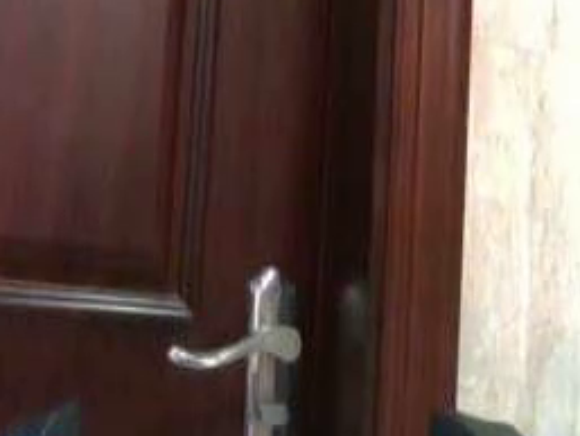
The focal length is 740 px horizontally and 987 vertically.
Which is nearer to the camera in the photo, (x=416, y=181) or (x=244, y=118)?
(x=416, y=181)

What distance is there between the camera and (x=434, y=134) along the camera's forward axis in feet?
2.00

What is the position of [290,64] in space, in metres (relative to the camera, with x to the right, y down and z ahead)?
(-0.001, -0.107, 0.681)

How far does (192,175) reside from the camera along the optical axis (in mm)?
645

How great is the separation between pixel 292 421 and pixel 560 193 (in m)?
0.28

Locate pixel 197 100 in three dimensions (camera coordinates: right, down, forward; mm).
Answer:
(-83, -79, 649)

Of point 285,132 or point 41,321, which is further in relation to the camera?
point 285,132

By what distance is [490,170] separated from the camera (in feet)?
2.13

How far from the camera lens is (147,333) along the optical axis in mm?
620

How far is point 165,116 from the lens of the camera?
0.64 metres

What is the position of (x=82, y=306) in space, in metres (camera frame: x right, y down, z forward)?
(-0.173, 0.054, 0.602)

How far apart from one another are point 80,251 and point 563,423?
43.0 centimetres

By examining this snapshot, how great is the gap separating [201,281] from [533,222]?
291mm

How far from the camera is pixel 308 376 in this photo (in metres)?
0.67

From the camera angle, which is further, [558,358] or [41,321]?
[558,358]

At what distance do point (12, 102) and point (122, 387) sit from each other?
20.0cm

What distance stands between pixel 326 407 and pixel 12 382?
0.868ft

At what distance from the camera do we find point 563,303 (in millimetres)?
671

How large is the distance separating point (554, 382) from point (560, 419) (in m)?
0.02

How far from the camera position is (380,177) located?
0.61m

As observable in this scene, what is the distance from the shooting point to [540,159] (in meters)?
0.67
